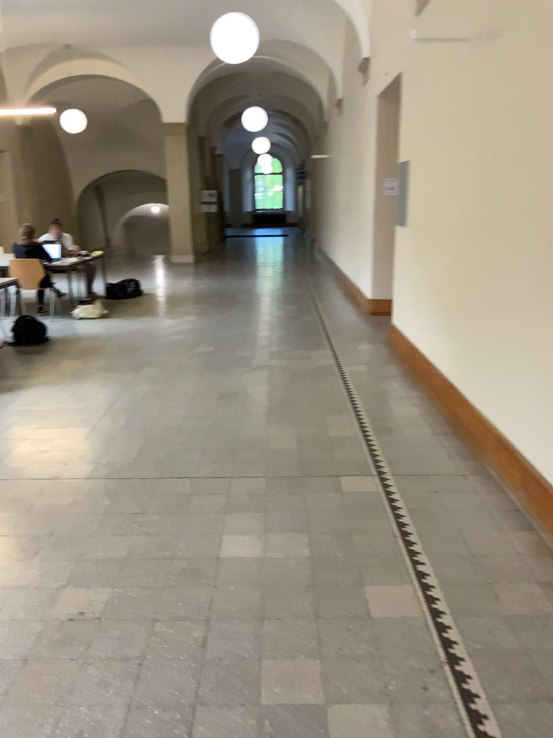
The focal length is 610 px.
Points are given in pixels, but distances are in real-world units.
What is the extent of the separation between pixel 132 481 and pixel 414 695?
6.41 feet

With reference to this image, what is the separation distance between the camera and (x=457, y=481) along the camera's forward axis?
336 cm

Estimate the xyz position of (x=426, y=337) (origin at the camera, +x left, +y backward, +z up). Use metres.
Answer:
(-1.20, -4.88, 0.19)

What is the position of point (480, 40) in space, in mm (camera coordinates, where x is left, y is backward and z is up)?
(-1180, -3521, 1837)

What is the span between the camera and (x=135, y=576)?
99.3 inches

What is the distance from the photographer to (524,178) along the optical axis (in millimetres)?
2918

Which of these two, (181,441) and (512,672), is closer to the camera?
(512,672)

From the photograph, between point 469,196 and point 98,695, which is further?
point 469,196

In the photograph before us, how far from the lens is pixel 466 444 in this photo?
12.5 feet

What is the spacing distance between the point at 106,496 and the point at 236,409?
1.44 m

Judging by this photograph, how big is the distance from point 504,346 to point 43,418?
3.11 m

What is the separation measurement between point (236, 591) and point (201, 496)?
851 mm

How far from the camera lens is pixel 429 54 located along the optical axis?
459 cm

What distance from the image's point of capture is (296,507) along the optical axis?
310cm

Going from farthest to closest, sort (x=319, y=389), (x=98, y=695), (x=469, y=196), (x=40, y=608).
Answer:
(x=319, y=389) → (x=469, y=196) → (x=40, y=608) → (x=98, y=695)

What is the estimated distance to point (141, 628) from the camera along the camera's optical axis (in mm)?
2215

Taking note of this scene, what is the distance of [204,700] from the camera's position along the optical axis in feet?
6.26

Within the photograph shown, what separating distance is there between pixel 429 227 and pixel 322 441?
1.93 metres

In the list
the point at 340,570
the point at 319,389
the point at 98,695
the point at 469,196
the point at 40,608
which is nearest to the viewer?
the point at 98,695

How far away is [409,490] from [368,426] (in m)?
0.95

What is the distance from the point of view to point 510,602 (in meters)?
2.33

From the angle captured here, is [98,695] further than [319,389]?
No

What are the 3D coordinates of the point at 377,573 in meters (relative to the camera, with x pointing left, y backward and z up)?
(-0.42, -2.54, -0.88)
